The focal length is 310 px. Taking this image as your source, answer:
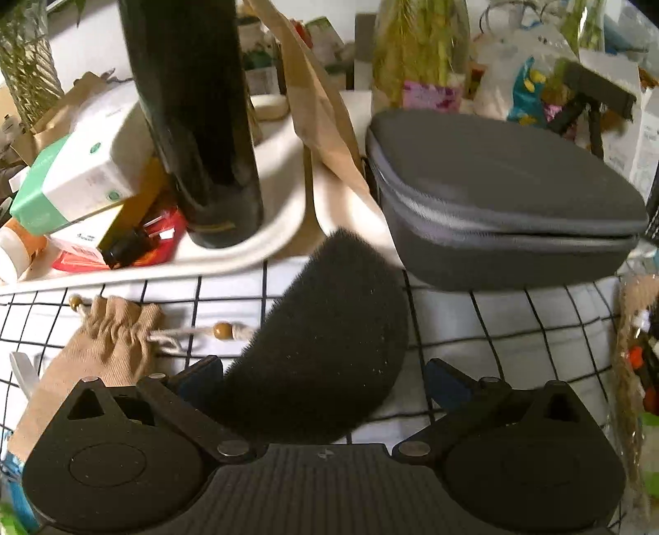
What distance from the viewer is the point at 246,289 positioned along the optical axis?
20.2 centimetres

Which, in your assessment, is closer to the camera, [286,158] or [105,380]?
[105,380]

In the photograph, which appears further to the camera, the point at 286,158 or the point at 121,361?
the point at 286,158

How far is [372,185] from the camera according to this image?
199 millimetres

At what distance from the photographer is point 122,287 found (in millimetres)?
204

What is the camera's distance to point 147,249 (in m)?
0.213

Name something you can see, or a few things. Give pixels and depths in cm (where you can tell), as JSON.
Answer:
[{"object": "black sponge", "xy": [325, 350]}, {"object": "black flask", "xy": [194, 115], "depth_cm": 14.2}, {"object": "grey case", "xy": [503, 198], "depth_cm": 13.6}]

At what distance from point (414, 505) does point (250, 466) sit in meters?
0.031

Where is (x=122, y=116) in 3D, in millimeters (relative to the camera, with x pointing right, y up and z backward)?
(-162, 136, -179)

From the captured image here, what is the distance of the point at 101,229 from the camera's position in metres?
0.193

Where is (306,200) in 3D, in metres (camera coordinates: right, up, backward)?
(-0.016, 0.070, -0.247)

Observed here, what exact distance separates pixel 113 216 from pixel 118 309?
0.269 ft

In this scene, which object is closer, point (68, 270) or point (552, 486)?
point (552, 486)

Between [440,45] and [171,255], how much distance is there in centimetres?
32.5

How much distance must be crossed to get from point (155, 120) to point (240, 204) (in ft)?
0.275

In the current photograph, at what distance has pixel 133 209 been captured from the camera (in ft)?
0.687

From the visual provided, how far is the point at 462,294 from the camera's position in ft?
0.639

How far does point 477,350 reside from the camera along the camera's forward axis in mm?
171
